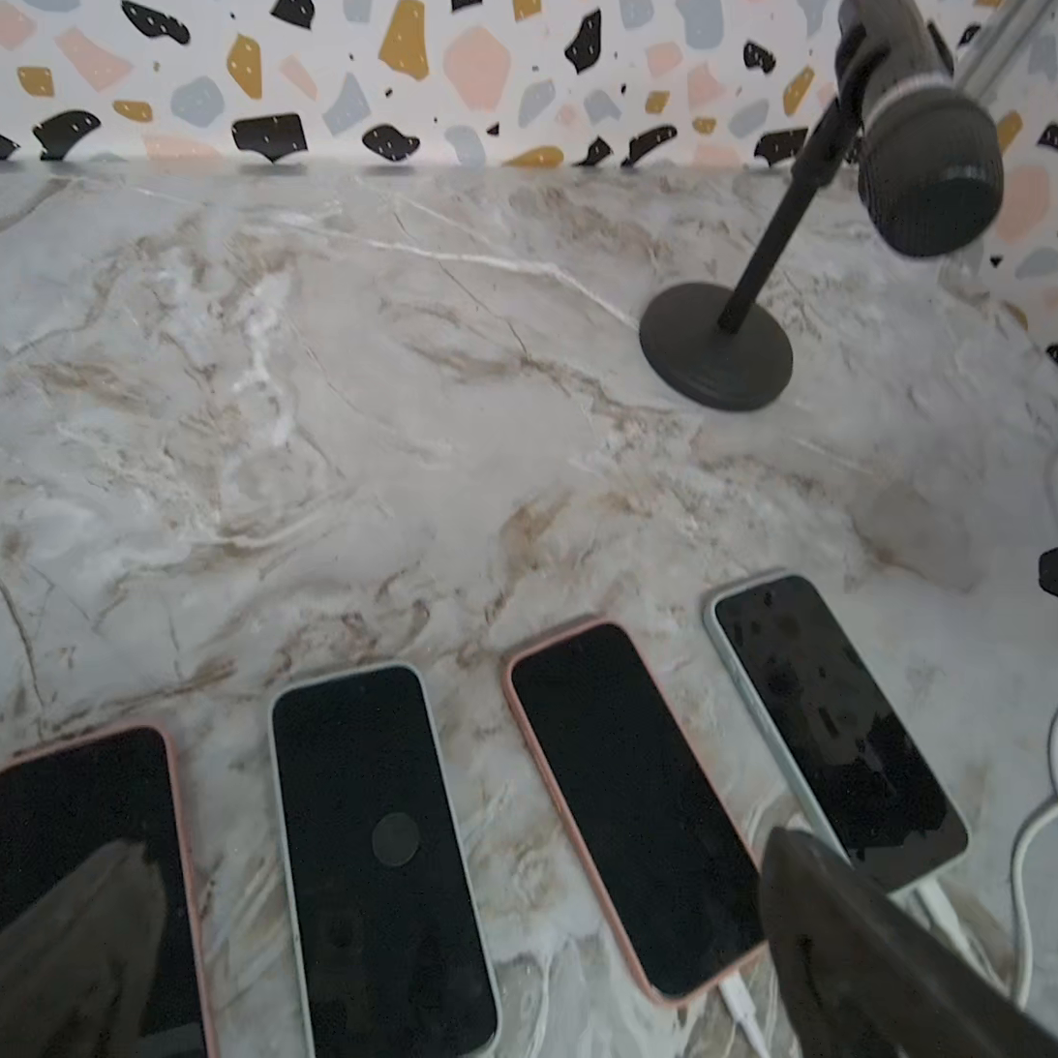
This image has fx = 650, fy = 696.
From the pink-cased phone @ [558, 636], how far is the pink phone @ [667, 858]? Give it in millimeters. Answer in a sentence. -> The Euclidean distance from the pink-cased phone @ [558, 636] to the pink phone @ [667, 858] measures 103 millimetres.
the pink phone @ [667, 858], width
Give it in millimeters. Answer in a sentence. -> The width across the pink phone @ [667, 858] works out to 71 millimetres.
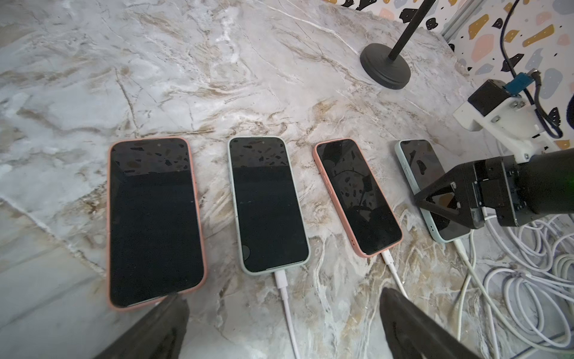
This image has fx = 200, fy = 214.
From the pink phone @ [373, 231], how far is the pink-cased phone @ [359, 252]? Give it in millimeters. Answer in a sentence. -> The Euclidean distance from the pink phone @ [373, 231] to the pink-cased phone @ [359, 252] measures 33 millimetres.
